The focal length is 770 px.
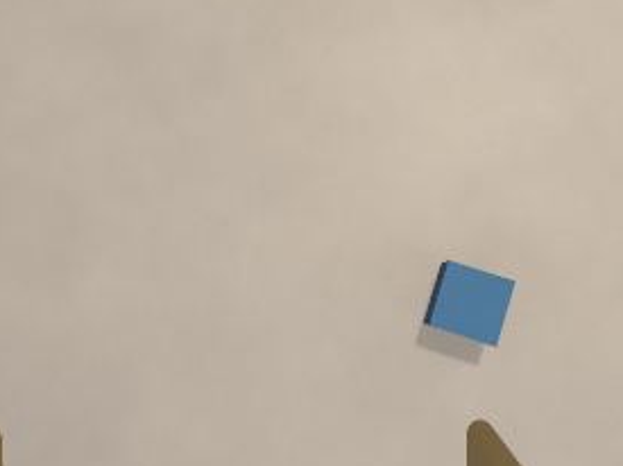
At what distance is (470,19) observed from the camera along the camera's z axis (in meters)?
0.242

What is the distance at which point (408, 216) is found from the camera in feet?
0.779

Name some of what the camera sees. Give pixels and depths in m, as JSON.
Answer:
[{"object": "cube", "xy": [470, 301], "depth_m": 0.216}]

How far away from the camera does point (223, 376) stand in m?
0.236

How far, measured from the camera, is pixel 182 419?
0.774 ft

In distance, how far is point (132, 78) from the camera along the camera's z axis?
246mm

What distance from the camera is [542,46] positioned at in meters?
0.240

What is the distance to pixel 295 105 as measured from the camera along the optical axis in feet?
0.795

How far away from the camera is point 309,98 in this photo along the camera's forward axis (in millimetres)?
242
